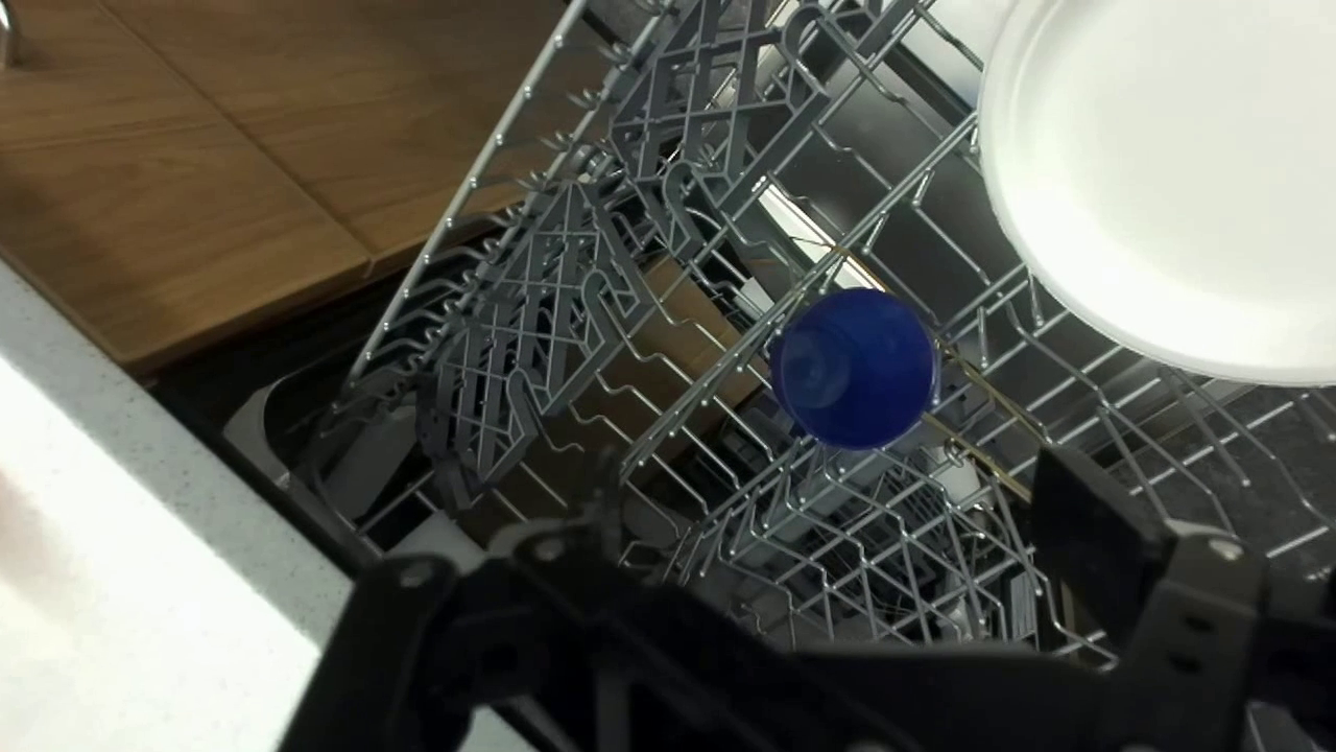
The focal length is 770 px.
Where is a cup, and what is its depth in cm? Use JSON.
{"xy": [853, 368], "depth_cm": 37.7}
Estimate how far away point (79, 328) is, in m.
0.314
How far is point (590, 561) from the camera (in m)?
0.113
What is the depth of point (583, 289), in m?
0.352
